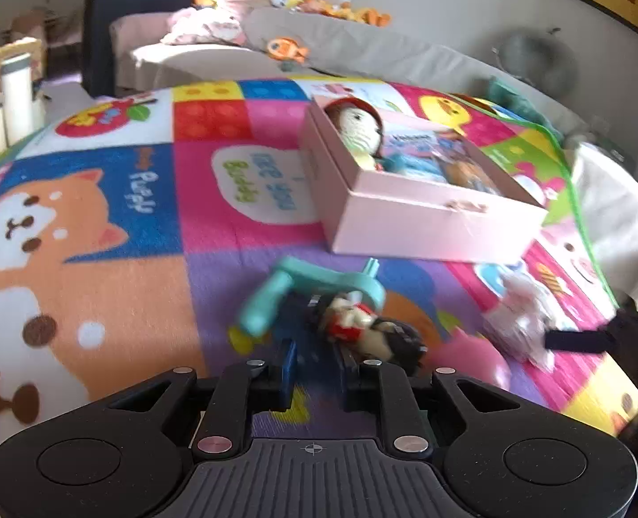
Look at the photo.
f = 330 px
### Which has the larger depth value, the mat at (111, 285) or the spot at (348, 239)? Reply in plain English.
Of the mat at (111, 285) and the spot at (348, 239), the camera is farther from the spot at (348, 239).

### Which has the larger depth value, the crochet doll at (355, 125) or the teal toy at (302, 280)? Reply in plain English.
Depth comparison of the crochet doll at (355, 125) and the teal toy at (302, 280): the farther is the crochet doll.

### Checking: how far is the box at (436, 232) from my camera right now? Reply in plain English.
The camera is separated from the box at (436, 232) by 0.240 meters.

